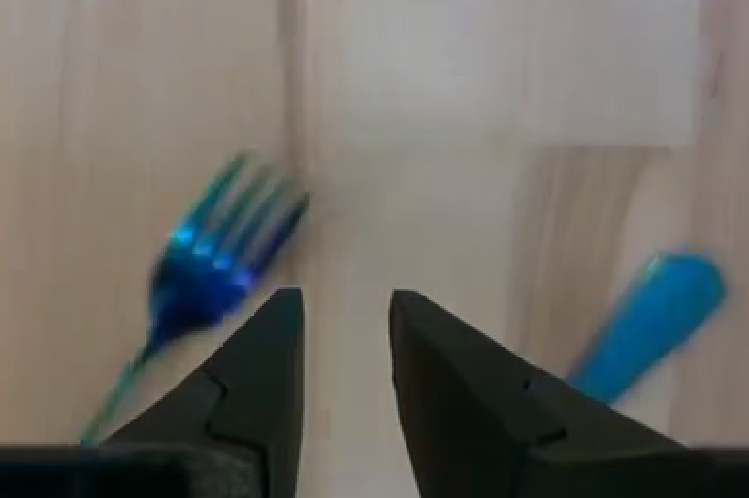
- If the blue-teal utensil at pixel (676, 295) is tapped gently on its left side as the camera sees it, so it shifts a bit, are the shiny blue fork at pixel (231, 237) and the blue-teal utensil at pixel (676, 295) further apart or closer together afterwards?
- further apart
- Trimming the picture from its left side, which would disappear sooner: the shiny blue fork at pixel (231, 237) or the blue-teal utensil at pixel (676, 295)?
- the shiny blue fork
